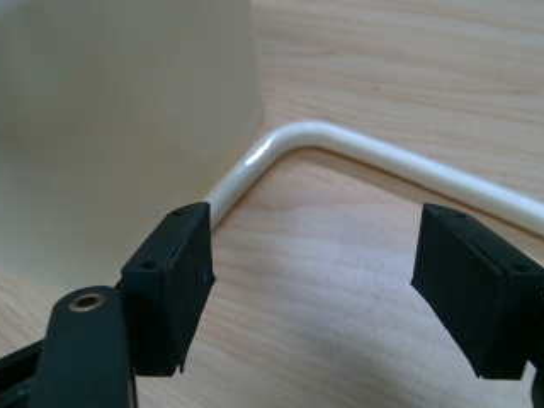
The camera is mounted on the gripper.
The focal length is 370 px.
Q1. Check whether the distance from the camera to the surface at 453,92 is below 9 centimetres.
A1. Nope.

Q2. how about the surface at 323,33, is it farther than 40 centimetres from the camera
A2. Nope.

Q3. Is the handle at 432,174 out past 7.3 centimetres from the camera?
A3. Yep.

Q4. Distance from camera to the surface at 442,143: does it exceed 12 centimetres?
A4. Yep.

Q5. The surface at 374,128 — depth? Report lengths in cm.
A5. I'd say 19.0 centimetres.

